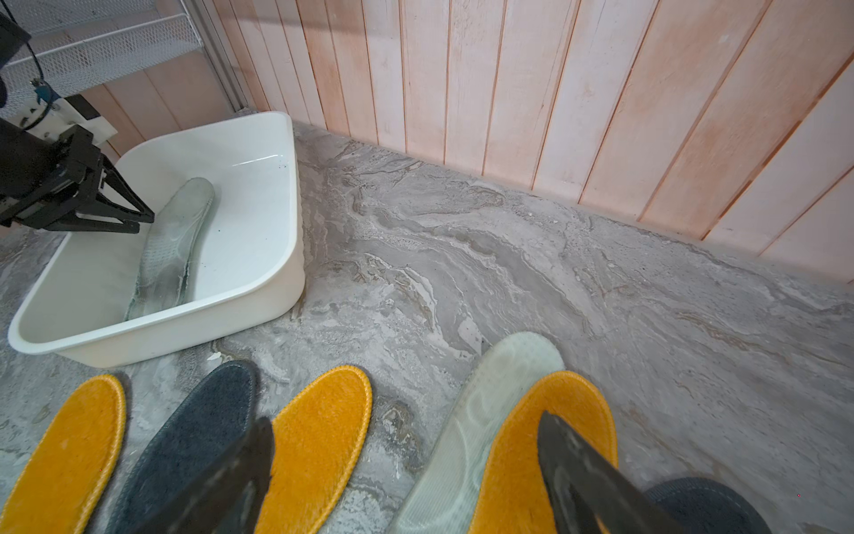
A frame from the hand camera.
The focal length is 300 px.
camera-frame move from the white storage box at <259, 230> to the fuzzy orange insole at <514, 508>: 10.9 inches right, 7.6 inches down and 8.3 inches back
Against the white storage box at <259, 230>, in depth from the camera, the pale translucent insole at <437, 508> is closer.
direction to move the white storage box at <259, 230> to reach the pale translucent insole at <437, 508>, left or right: right
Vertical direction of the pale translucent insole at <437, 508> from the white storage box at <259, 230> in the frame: down
